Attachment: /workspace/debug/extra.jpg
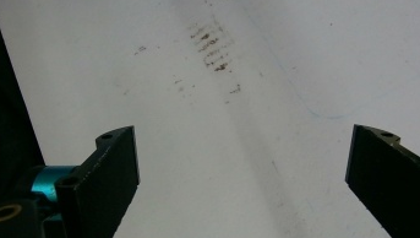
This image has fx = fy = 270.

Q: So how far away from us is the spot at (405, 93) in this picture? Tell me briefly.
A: Roughly 11.5 inches from the viewpoint.
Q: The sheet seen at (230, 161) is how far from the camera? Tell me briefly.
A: Roughly 11.6 inches from the viewpoint.
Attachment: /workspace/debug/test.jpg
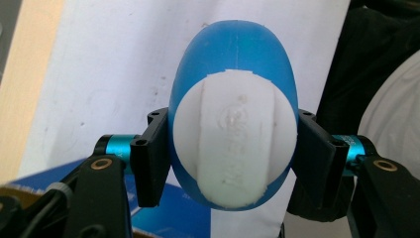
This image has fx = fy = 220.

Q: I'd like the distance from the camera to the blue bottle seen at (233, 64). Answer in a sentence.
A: I'd estimate 3.2 inches.
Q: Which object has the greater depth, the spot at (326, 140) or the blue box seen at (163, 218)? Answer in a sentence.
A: The blue box seen at (163, 218) lies farther out.
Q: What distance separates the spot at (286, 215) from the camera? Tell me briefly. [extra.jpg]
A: Looks like 10.9 inches.
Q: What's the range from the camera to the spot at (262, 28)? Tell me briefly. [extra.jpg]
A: 12.8 inches or so.
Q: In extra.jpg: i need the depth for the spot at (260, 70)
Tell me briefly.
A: Roughly 12.3 inches.
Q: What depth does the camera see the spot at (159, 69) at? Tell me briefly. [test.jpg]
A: Roughly 15.5 inches from the viewpoint.
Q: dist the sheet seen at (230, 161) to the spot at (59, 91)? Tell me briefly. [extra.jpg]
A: Just about 9.0 inches.
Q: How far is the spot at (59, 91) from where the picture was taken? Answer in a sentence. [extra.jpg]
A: It's roughly 13.1 inches from the lens.
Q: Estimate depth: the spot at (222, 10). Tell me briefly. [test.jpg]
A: Estimated at 15.5 inches.
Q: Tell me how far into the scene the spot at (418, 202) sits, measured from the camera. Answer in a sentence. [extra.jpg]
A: It's roughly 2.7 inches from the lens.
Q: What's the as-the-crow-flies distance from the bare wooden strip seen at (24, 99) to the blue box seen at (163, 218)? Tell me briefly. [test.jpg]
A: 14.2 inches or so.
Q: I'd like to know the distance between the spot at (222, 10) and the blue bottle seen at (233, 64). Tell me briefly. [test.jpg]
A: Close to 14.1 inches.
